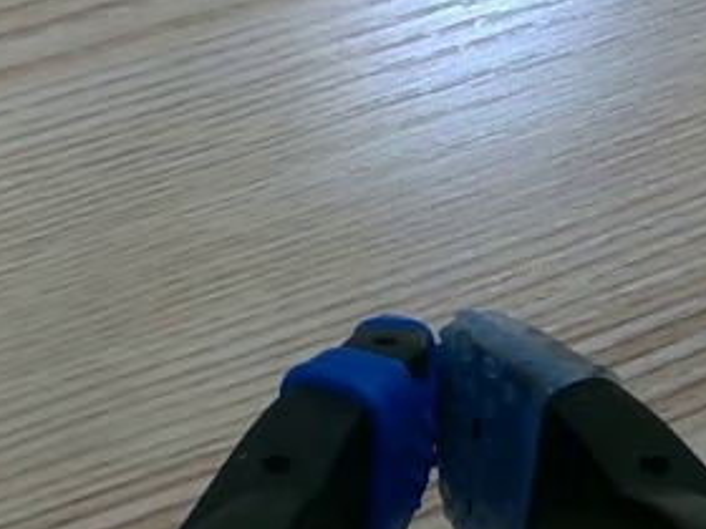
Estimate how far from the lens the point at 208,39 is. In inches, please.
6
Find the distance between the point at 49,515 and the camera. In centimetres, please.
14
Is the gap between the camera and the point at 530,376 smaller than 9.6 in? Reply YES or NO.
YES
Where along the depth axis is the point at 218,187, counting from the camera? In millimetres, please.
155
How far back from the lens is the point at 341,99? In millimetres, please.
160
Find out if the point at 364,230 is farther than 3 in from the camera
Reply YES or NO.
YES
